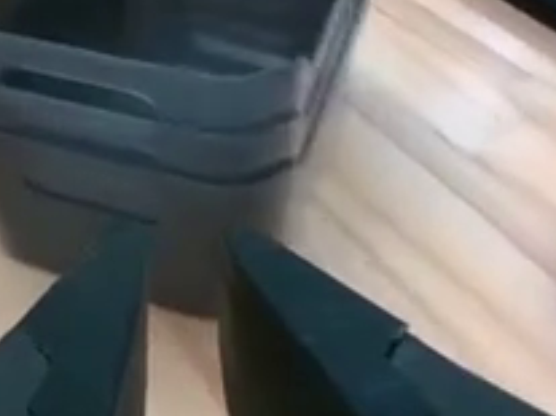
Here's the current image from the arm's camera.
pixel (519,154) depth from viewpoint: 43.0 centimeters
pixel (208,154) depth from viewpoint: 27.6 centimeters
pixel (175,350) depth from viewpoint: 33.9 centimeters
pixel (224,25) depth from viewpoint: 46.5 centimeters
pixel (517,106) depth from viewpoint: 45.3 centimeters
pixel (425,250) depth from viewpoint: 38.3 centimeters
